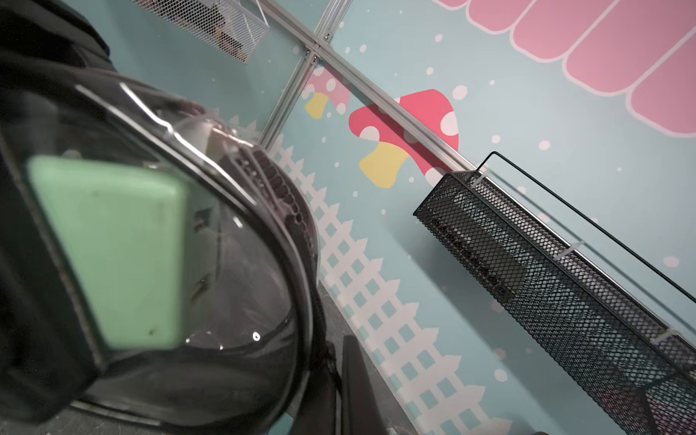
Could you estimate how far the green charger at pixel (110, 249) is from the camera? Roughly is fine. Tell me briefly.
Somewhere near 53 millimetres.
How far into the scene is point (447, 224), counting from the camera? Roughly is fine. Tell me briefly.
387 millimetres, roughly.
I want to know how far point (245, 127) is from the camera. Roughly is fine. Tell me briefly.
765 millimetres, roughly.
